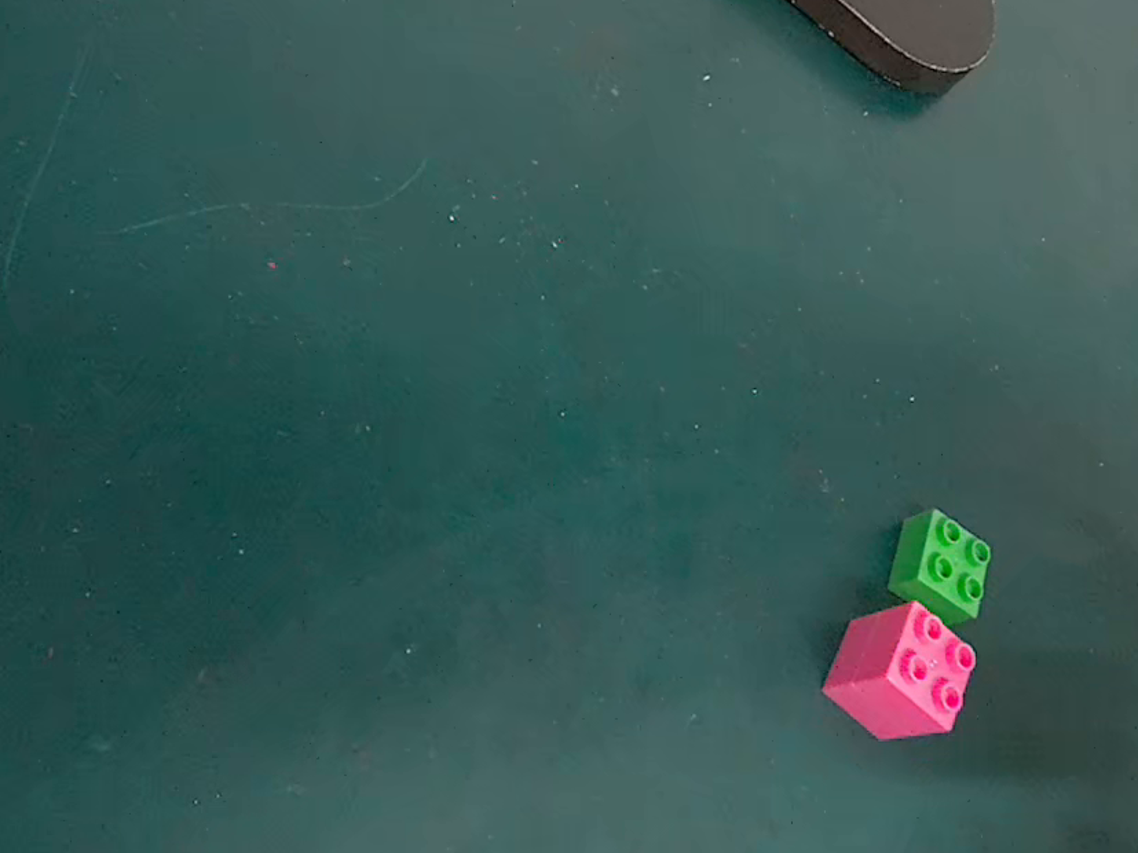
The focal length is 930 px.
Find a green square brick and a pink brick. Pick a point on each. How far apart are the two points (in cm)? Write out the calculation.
Green square brick: pixel (943, 559), depth ~ 36.2 cm
Pink brick: pixel (906, 662), depth ~ 31.5 cm
Gap in the image plane ~ 3.9 cm
Depth gap = 36.2 - 31.5 = 4.7 cm
Distance = sqrt(gap in the image plane**2 + depth gap**2) = sqrt(3.9**2 + 4.7**2) = 6.1 cm
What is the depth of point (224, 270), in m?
0.285
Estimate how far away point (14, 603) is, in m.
0.236
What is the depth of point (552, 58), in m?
0.370
